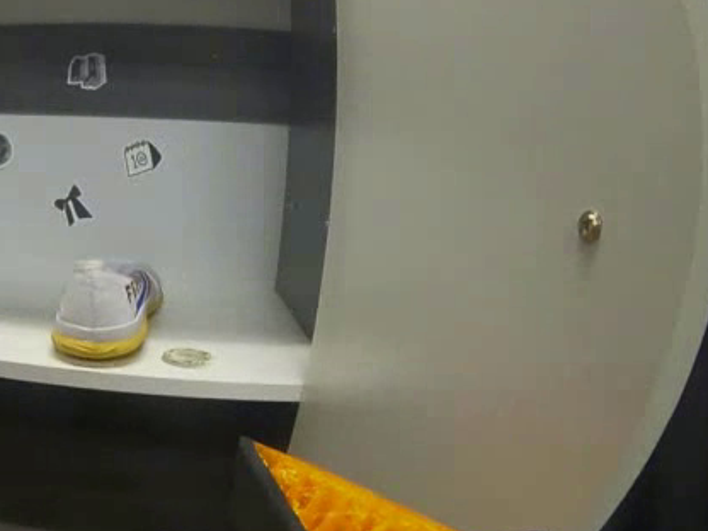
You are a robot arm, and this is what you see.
Say the depth of the spot at pixel [154, 19].
Roughly 51.2 centimeters.
the depth at the spot at pixel [118, 521]?
Roughly 38.6 centimeters.
distance camera the spot at pixel [188, 188]
Roughly 56.8 centimeters.
hey which is further back, the spot at pixel [456, 412] or the spot at pixel [84, 310]
The spot at pixel [84, 310].
So how far away from us is the spot at pixel [439, 234] in this picture?
Roughly 21.8 centimeters.
